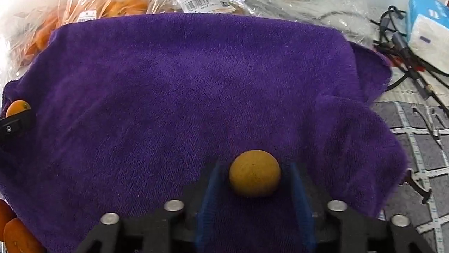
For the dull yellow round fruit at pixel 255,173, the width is 3 centimeters.
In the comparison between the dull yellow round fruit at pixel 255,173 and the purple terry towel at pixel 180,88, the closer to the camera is the dull yellow round fruit.
